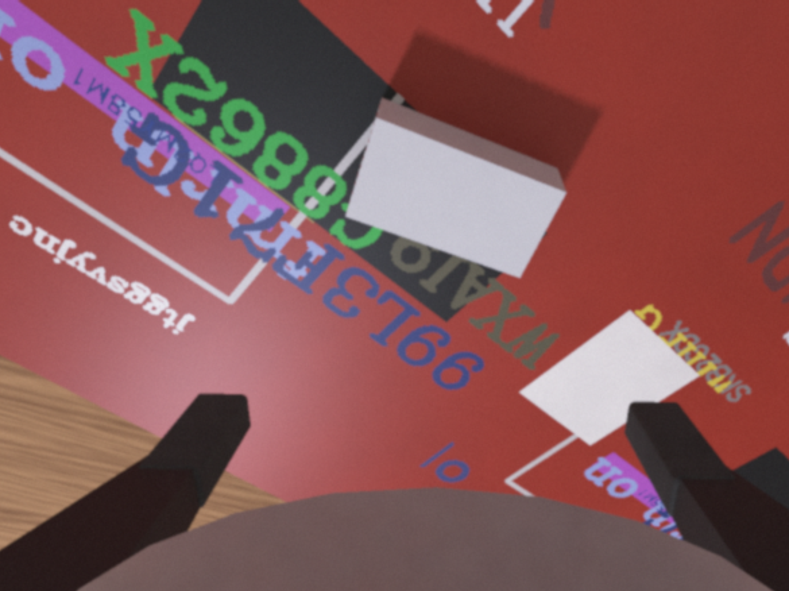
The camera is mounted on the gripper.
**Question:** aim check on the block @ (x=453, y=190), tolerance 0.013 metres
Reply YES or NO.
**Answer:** NO

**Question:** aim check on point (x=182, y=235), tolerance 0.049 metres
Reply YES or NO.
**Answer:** NO

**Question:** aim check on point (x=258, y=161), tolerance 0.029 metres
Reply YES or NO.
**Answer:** NO

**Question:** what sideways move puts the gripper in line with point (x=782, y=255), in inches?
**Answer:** Maybe 4.4 inches right.

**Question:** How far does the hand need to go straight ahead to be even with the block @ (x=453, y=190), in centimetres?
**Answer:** Roughly 7.8 centimetres.

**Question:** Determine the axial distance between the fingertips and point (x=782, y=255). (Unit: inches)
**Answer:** Roughly 4.0 inches ahead of the tips.

